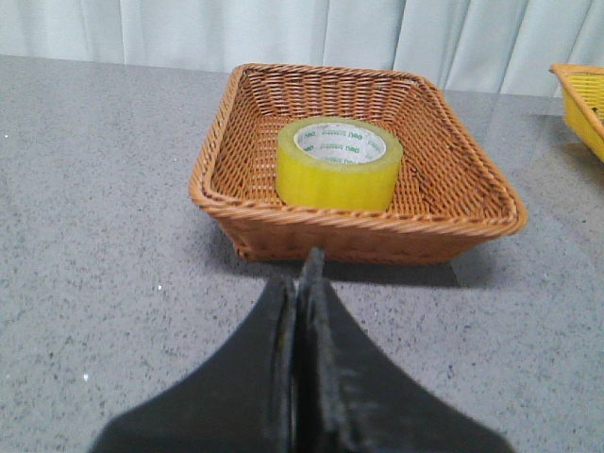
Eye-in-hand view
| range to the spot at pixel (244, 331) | 9.0 centimeters |
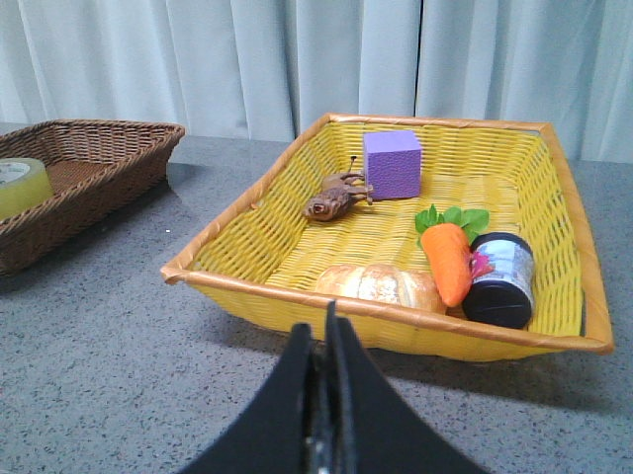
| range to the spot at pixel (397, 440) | 6.8 centimeters |
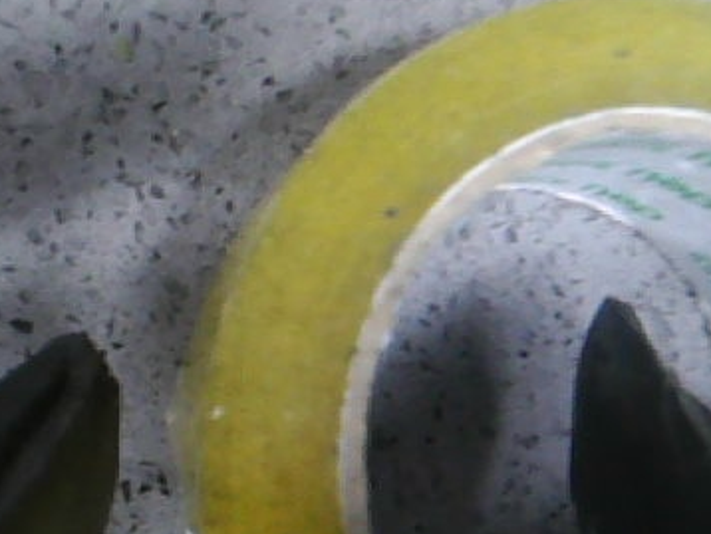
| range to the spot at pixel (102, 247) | 14.7 centimeters |
